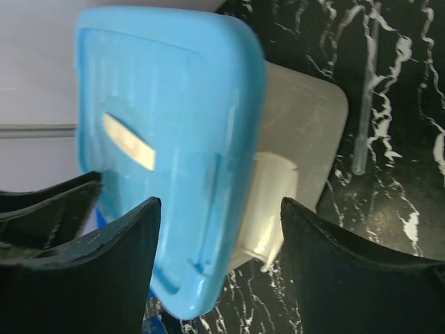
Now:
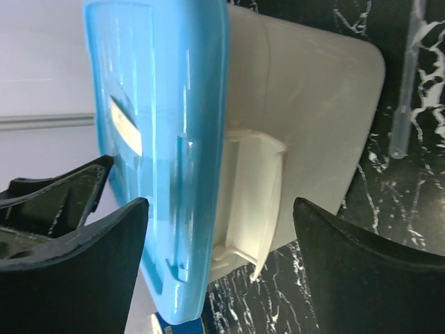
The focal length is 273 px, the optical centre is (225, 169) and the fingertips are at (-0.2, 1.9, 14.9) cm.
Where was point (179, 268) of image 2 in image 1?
[204, 265]
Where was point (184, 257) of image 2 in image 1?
[210, 254]
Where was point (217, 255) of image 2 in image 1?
[232, 253]
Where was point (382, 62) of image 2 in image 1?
[346, 101]
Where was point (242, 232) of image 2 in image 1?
[252, 234]
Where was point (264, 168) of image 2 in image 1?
[276, 181]
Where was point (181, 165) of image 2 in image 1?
[219, 178]
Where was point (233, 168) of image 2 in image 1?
[252, 180]
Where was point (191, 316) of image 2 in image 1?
[207, 310]
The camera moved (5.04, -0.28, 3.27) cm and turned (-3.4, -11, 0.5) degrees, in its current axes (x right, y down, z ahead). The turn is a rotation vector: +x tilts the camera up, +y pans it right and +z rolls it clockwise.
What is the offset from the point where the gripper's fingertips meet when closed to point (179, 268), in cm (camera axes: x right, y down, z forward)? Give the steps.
In image 1: (204, 265)
Lens distortion: small
Corrected for the turn = (204, 265) rotated by (3.4, 11, -0.5) degrees = (257, 247)
Shift in x = 257 - 179 = 78 px
Pixels from centre = 257 - 225 = 32 px
Depth = (focal length × move right - pixels from centre × move ahead) / shift = (273 × 5.04 - 32 × 3.27) / 78 = (1375.92 - 104.64) / 78 = 1271.28 / 78 = 16.3 cm
Right of the camera = (x - centre x) × depth / focal length = (179 - 225) × 16.3 / 273 = -2.7 cm
Down from the camera = (y - centre y) × depth / focal length = (268 - 169) × 16.3 / 273 = 5.9 cm
Offset = (right, down, depth) - fingertips = (-2.7, 5.9, 16.3) - (-0.2, 1.9, 14.9) = (-2.5, 4.0, 1.4) cm
Between the fingers? no
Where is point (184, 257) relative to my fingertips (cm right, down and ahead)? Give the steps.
In image 1: (210, 254)
Lens distortion: small
Corrected for the turn = (210, 254) rotated by (3.4, 11, -0.5) degrees = (263, 237)
Shift in x = 263 - 184 = 79 px
Pixels from centre = 263 - 225 = 38 px
Depth = (focal length × move right - pixels from centre × move ahead) / shift = (273 × 5.04 - 38 × 3.27) / 79 = (1375.92 - 124.26) / 79 = 1251.66 / 79 = 15.8 cm
Right of the camera = (x - centre x) × depth / focal length = (184 - 225) × 15.8 / 273 = -2.4 cm
Down from the camera = (y - centre y) × depth / focal length = (257 - 169) × 15.8 / 273 = 5.1 cm
Offset = (right, down, depth) - fingertips = (-2.4, 5.1, 15.8) - (-0.2, 1.9, 14.9) = (-2.2, 3.2, 0.9) cm
Between the fingers? no
